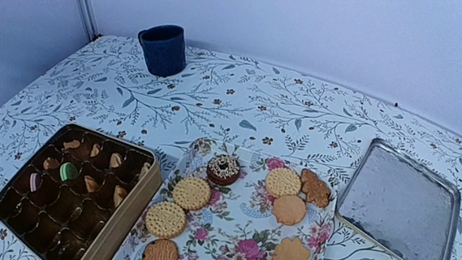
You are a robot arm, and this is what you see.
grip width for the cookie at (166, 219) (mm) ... 48
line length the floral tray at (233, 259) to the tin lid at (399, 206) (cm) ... 24.7
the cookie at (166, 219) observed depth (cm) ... 31.5
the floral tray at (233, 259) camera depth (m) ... 0.294
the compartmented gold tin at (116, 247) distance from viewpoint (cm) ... 29.2
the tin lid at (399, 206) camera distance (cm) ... 32.7
